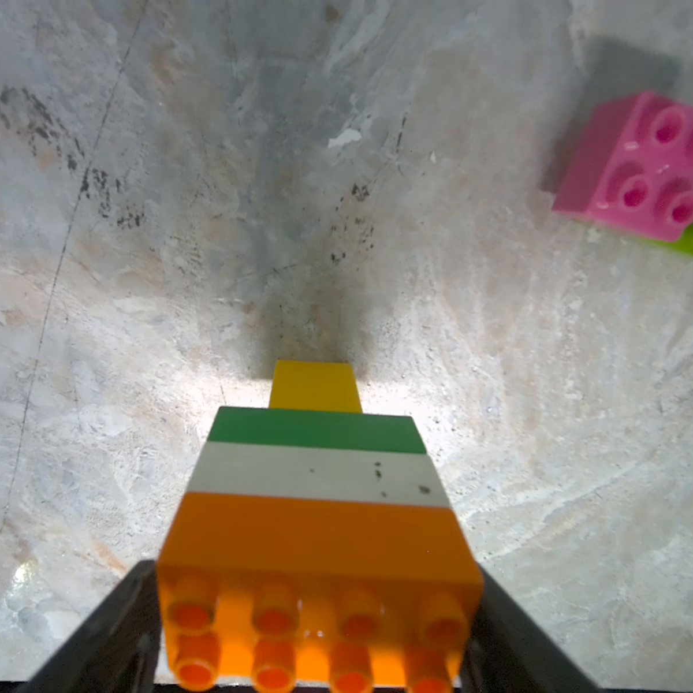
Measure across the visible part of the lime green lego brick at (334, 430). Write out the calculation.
Actual size ≈ 6.1 cm
Edge pixels: (213, 423), (419, 435)
Size in pixels = sqrt((419 - 213)^2 + (435 - 423)^2) = 206 px
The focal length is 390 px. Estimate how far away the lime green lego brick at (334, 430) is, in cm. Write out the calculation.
Distance from the camera = focal length * actual size / size in pixels = 390 * 6.1 / 206 = 11.5 cm
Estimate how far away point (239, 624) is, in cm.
7.8
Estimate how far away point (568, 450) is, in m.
0.188
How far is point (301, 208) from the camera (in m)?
0.145
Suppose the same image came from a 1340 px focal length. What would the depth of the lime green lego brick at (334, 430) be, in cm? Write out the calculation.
Distance from the camera = focal length * actual size / size in pixels = 1340 * 6.1 / 206 = 39.7 cm
